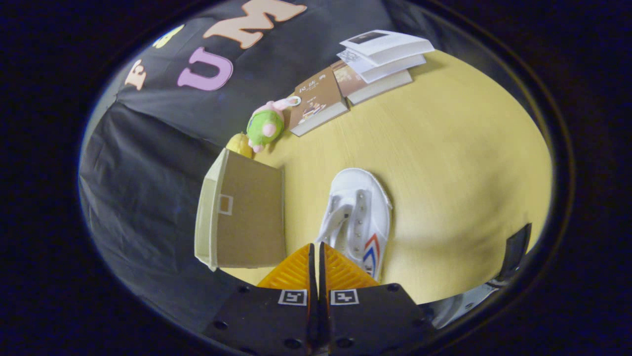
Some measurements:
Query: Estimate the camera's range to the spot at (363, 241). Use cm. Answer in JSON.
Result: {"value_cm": 19.2}
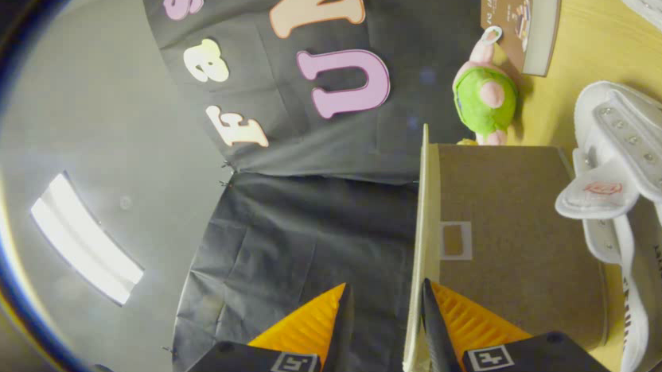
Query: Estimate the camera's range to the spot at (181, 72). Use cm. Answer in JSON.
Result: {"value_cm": 101.4}
